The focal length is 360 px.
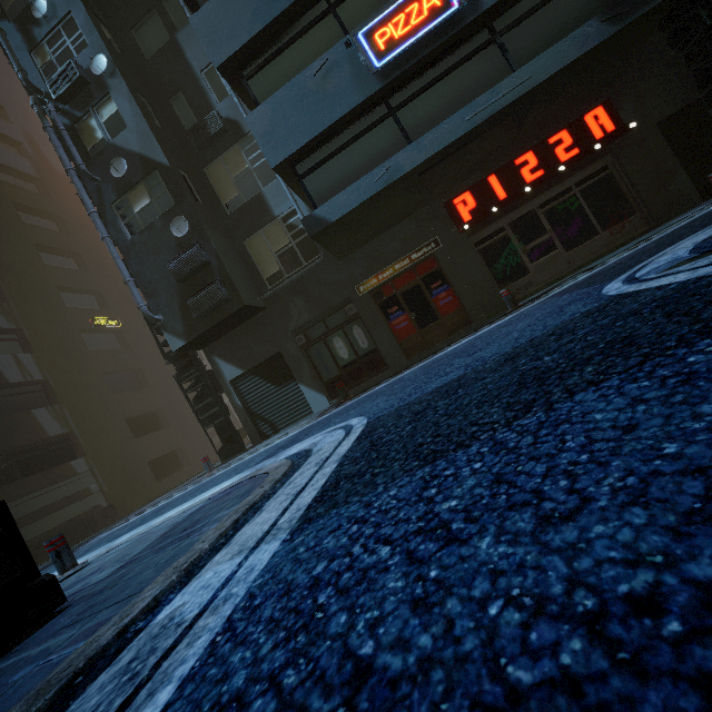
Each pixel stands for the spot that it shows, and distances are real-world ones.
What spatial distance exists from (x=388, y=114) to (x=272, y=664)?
10089mm

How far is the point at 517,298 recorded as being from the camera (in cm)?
1069

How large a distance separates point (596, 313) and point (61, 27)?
1800cm

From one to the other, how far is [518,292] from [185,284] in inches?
413

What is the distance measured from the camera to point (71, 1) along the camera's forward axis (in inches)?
453

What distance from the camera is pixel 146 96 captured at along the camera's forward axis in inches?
484

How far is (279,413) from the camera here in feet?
41.5

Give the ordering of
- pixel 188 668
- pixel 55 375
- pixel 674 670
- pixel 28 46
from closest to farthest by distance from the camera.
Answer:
pixel 674 670 < pixel 188 668 < pixel 28 46 < pixel 55 375

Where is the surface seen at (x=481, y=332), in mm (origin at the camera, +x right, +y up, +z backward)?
(2837, 542, -8070)

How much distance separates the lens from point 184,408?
84.8ft

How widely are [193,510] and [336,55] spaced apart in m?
10.0

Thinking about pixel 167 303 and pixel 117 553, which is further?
pixel 167 303

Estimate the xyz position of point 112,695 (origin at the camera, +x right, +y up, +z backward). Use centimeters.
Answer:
(-80, -111, -117)

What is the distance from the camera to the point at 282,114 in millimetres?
8766

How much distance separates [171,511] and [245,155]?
37.4ft

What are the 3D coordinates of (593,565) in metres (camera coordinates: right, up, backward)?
(0.45, -0.40, -0.67)

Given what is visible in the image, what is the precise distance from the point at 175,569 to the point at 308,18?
1174 cm

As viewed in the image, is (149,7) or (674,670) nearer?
(674,670)

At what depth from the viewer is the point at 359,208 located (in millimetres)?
8758

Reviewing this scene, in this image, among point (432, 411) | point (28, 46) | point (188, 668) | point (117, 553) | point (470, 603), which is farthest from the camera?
point (28, 46)

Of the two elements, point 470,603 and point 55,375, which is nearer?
point 470,603

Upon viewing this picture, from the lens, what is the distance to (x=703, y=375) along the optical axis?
44.1 inches

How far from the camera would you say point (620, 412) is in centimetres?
118
